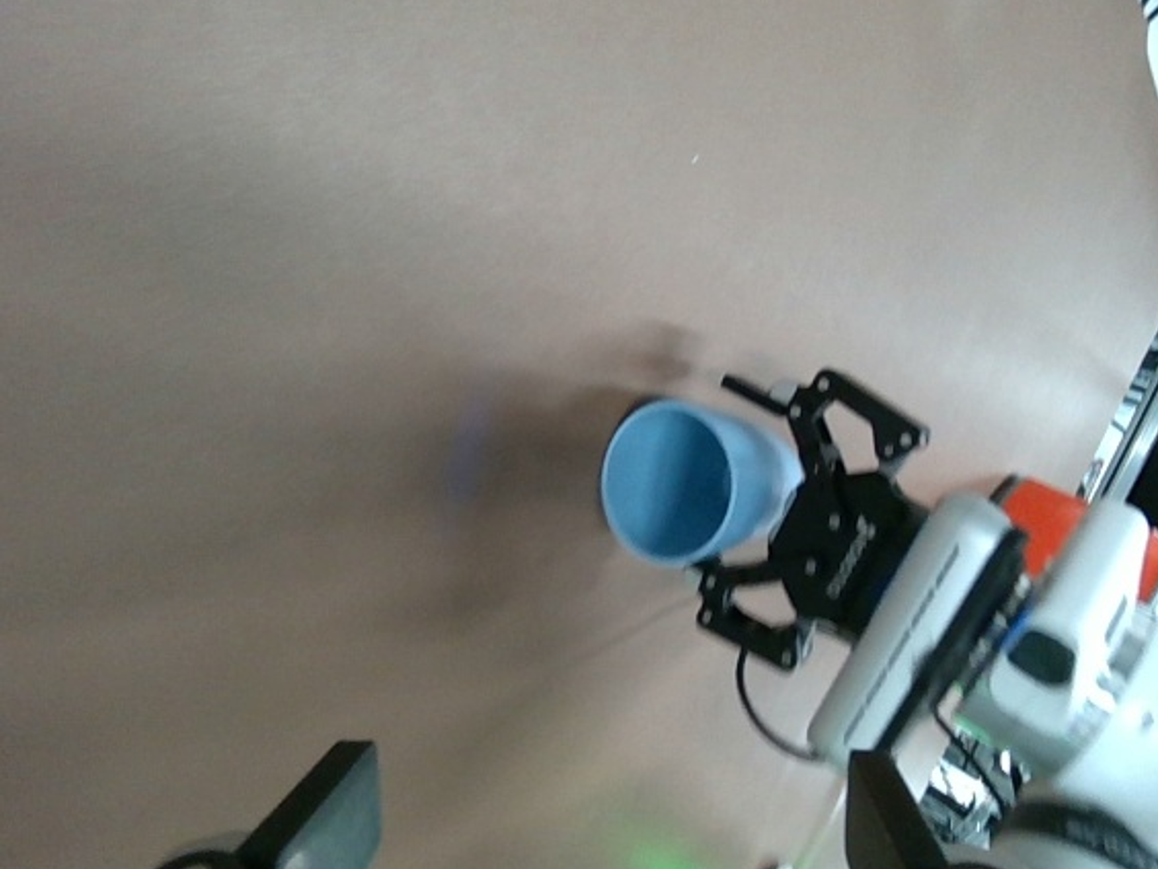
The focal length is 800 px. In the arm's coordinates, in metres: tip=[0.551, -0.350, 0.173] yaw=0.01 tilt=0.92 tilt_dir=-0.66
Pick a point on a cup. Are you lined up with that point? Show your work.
Cup: at (686, 483)
Where the gripper would land if it went straight down: (241, 468)
Gap right in the picture ≈ 0.209 m
Gap up in the picture ≈ -0.105 m
Picture right, in the arm's axes = (cos(yaw), sin(yaw)) = (cos(0.01), sin(0.01)) = (1.000, 0.010)
Picture up, in the arm's axes = (-sin(yaw), cos(yaw)) = (-0.010, 1.000)
Move = gap right · picture right + gap up · picture up = 0.209 · (1.000, 0.010) + (-0.105) · (-0.010, 1.000) = (0.210, -0.103) m
Target = tip + move = (0.551, -0.350) + (0.210, -0.103) = (0.761, -0.453) m
Length of the move = √(0.210² + (-0.103)²) = 0.234 m
Lined up (within 0.02 m)? 0.234 ≥ 0.02, so no
